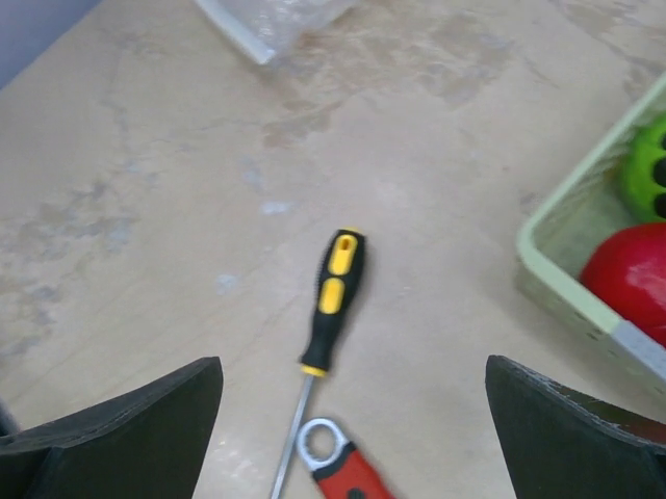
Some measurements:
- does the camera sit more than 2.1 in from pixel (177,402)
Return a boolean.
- True
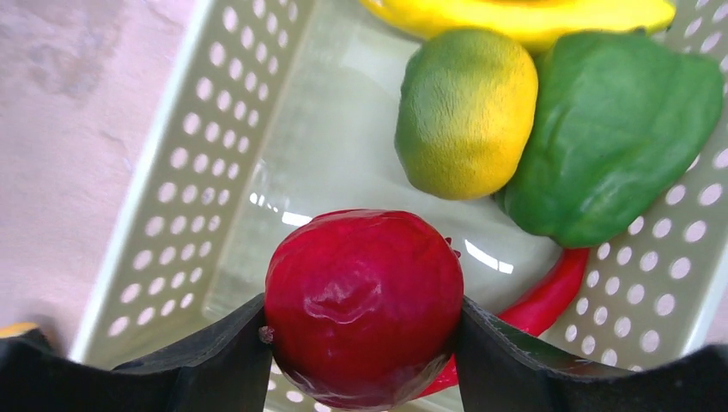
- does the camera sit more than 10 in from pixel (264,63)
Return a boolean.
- False
